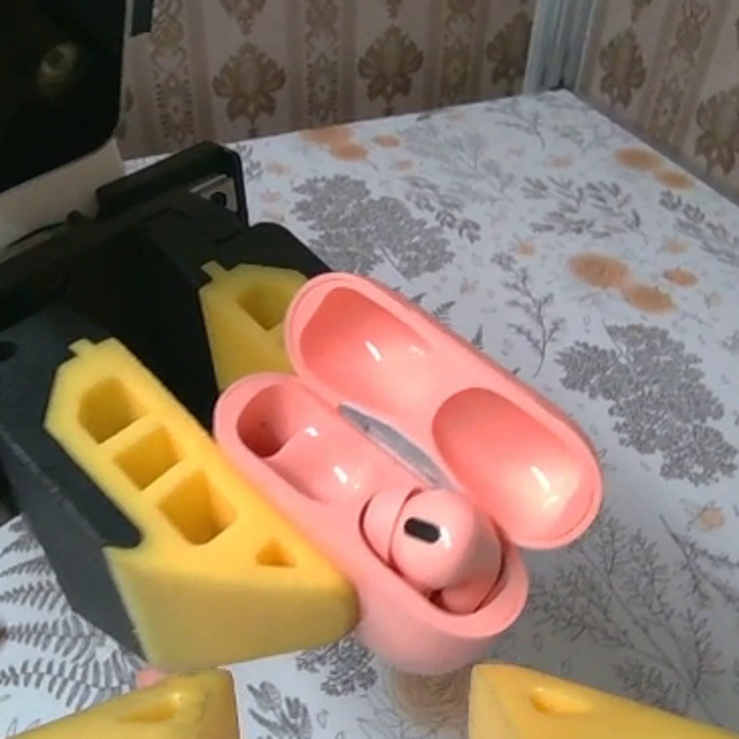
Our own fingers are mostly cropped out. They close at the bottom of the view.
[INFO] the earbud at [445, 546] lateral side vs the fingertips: right
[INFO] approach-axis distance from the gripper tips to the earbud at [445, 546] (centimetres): 2.6
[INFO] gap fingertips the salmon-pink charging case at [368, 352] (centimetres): 6.2
